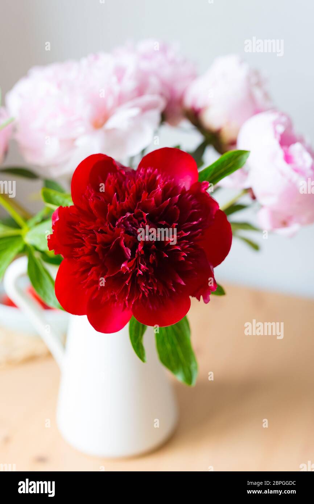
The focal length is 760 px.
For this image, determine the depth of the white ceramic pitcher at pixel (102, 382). 65.5 centimetres.
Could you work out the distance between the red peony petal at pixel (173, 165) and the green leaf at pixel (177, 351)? 15.6 centimetres.
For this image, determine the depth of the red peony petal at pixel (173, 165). 51.6 centimetres.
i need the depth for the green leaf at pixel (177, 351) 59.2 centimetres.
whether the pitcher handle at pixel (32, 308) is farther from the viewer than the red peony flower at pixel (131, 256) Yes.
